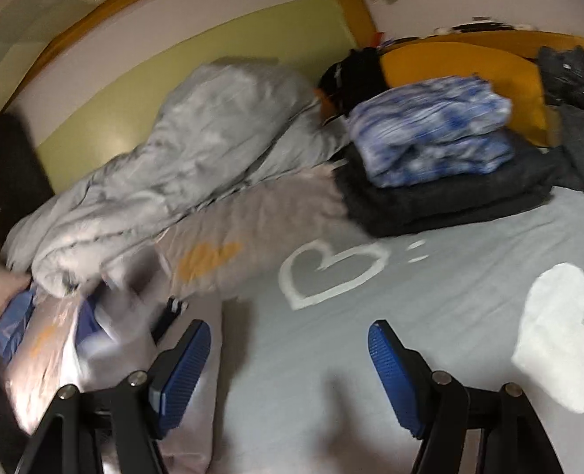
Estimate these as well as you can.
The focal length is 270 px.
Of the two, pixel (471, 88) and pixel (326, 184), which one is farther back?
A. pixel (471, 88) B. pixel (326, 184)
B. pixel (326, 184)
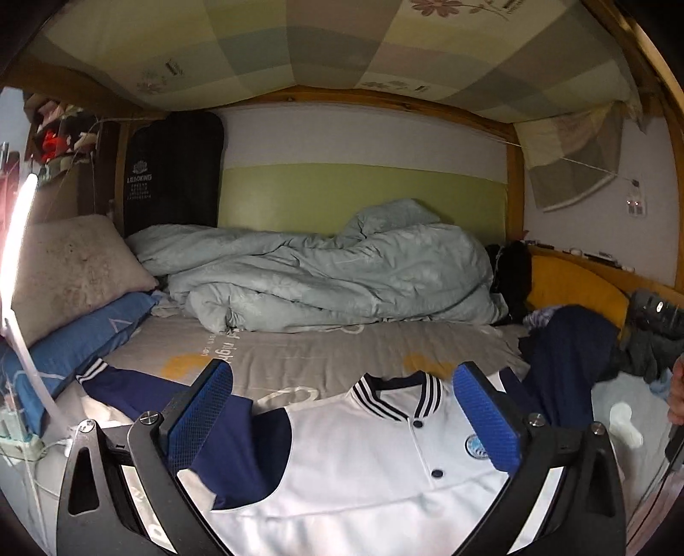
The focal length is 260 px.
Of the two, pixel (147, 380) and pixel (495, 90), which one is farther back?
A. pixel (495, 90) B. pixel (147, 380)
A. pixel (495, 90)
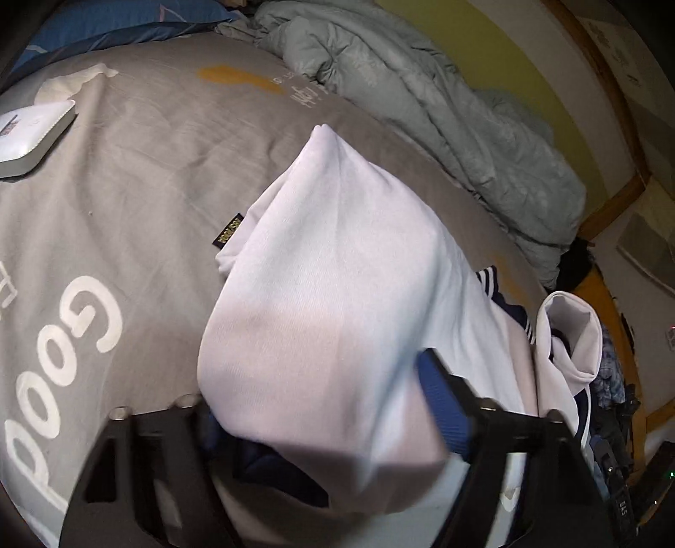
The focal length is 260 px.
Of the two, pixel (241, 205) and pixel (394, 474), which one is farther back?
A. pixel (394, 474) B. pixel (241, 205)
B. pixel (241, 205)
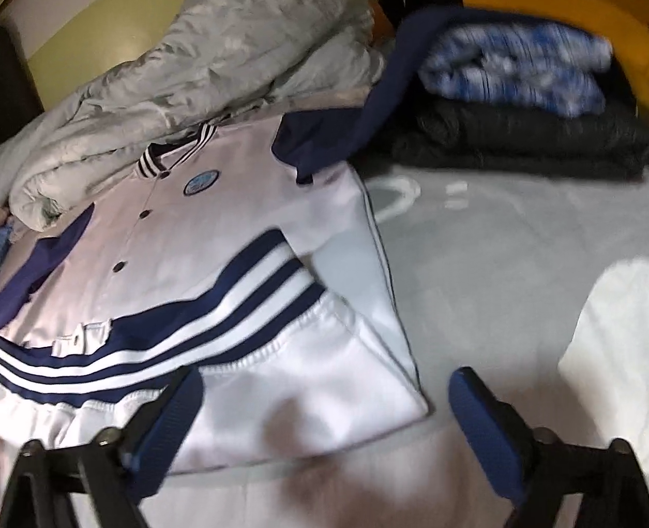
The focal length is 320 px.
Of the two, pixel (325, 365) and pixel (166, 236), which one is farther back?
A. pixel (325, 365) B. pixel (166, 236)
B. pixel (166, 236)
